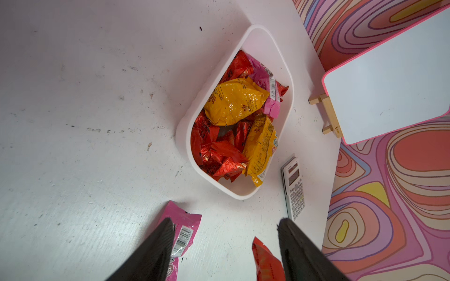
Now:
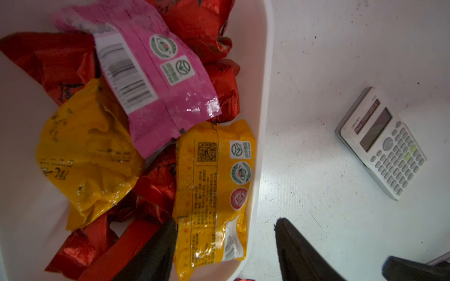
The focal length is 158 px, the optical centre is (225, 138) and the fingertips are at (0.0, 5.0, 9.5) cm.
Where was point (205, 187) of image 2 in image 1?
[266, 139]
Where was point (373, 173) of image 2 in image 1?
[288, 200]
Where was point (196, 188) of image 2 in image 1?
[264, 137]
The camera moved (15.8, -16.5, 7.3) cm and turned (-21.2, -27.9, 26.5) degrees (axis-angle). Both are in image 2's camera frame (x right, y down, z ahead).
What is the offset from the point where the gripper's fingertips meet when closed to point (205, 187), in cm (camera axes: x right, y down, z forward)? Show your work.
Same point in image 1: (266, 139)
Lens distortion: small
Corrected for the turn = (266, 139) rotated by (21.2, 27.9, -26.5) degrees = (355, 18)
Disparity in y = 18 - 187 = -169 px
Pixels from centre = 18 - 138 = -120 px
Depth = (focal length · move down - pixels from centre · move ahead) / disparity = (158 · (-16.5) - (-120) · 7.3) / (-169) = (-2607 - (-876)) / (-169) = -1731 / (-169) = 10.2 cm
Right of the camera ≈ -1.3 cm
Down from the camera ≈ 3.0 cm
From the fingertips = (right, down, depth) - fingertips = (-1.3, 3.0, 10.2) - (0.0, 5.0, 9.5) = (-1.3, -2.0, 0.7) cm
Between the fingers? no
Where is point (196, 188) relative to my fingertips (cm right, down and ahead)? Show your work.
Same point in image 1: (264, 137)
Lens distortion: small
Corrected for the turn = (264, 137) rotated by (21.2, 27.9, -26.5) degrees = (351, 17)
Disparity in y = 17 - 188 = -171 px
Pixels from centre = 17 - 138 = -121 px
Depth = (focal length · move down - pixels from centre · move ahead) / disparity = (158 · (-16.5) - (-121) · 7.3) / (-171) = (-2607 - (-883.3)) / (-171) = -1723.7 / (-171) = 10.1 cm
Right of the camera ≈ -1.8 cm
Down from the camera ≈ 3.0 cm
From the fingertips = (right, down, depth) - fingertips = (-1.8, 3.0, 10.1) - (0.0, 5.0, 9.5) = (-1.8, -2.0, 0.6) cm
Between the fingers? maybe
